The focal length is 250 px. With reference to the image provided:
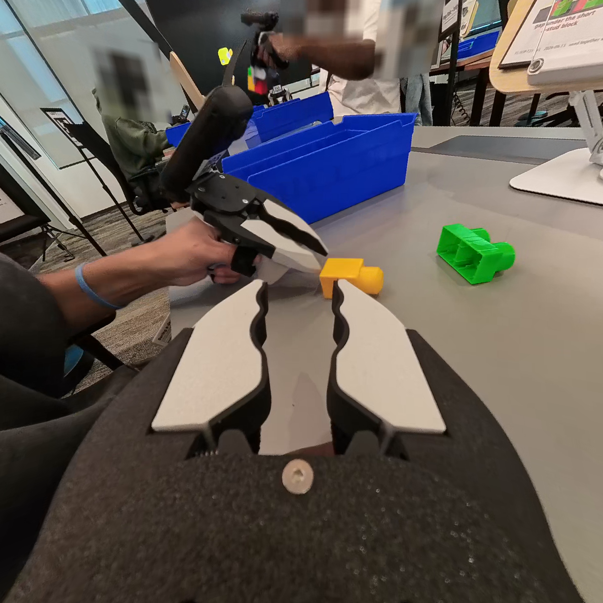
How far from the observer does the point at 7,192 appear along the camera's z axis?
1.461ft

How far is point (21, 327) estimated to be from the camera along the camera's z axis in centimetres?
24.6

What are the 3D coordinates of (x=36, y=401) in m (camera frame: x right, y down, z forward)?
(-0.220, 0.083, 0.211)

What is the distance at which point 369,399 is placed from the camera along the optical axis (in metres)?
0.068

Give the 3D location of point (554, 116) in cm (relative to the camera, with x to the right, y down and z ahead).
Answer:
(214.9, -156.6, 214.7)

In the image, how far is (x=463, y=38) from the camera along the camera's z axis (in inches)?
100.07

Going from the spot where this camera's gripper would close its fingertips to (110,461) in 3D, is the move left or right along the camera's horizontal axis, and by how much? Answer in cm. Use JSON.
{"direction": "left", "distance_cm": 4.1}

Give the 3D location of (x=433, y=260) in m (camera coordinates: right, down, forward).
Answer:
(0.146, -0.045, 0.280)

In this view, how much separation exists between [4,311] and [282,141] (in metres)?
0.491

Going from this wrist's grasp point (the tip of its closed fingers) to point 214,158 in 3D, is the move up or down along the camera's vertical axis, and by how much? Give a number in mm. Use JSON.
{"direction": "up", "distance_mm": 124}

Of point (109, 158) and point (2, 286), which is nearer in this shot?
point (2, 286)

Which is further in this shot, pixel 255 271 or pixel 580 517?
pixel 255 271

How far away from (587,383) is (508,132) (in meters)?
0.606

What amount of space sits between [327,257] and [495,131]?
21.18 inches

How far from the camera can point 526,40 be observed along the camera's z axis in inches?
11.00

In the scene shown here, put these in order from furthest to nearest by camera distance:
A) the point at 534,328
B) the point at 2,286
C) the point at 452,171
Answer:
the point at 452,171 > the point at 2,286 > the point at 534,328

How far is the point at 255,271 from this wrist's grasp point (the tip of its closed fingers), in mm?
154

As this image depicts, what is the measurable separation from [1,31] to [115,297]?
5508 millimetres

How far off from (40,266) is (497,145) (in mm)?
4253

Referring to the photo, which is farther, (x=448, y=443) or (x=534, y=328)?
(x=534, y=328)

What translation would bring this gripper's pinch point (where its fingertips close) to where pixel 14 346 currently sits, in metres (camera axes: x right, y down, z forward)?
(-0.264, 0.051, 0.090)

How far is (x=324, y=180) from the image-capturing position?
0.379 meters

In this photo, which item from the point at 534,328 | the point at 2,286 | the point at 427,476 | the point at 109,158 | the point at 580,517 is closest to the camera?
the point at 427,476

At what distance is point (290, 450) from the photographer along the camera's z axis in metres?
0.169

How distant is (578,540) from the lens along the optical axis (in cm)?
11.3

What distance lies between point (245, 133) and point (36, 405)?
0.993 meters

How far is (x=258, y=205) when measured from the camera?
0.910 ft
